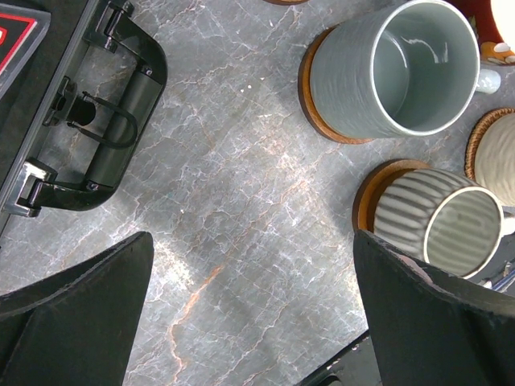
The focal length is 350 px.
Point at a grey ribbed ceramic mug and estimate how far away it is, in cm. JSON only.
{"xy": [422, 217], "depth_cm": 28.3}
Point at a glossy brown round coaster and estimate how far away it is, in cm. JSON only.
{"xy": [319, 125], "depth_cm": 31.3}
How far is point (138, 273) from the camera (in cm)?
12.8
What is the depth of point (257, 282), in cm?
33.8
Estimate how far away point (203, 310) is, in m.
0.326
